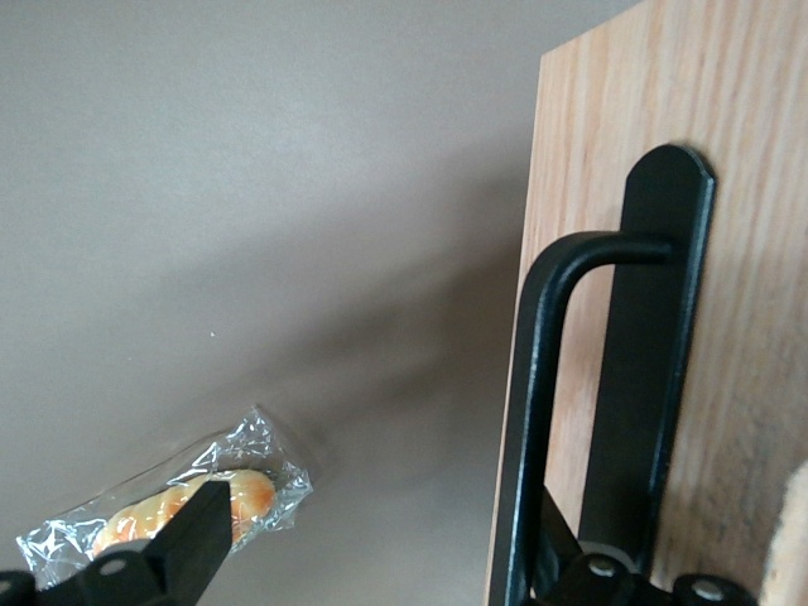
To center on the handle bar at 535,379, the arm must translate right.
To point straight at the handle bar at 535,379, the robot's hand shifts in its camera picture up.
